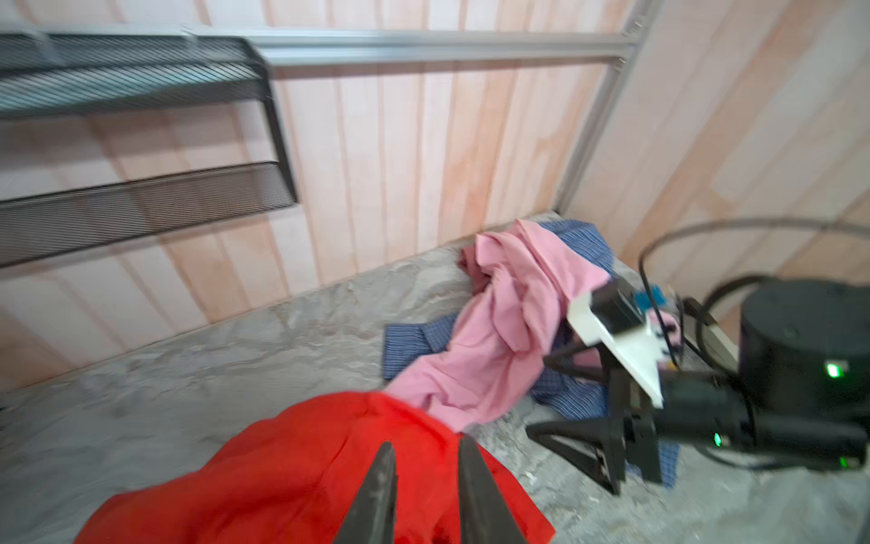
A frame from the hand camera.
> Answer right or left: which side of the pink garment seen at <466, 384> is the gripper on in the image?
left
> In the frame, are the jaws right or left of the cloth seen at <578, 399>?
left
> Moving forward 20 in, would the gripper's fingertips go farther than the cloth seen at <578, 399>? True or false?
True
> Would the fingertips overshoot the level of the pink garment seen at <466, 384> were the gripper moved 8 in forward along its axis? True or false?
False
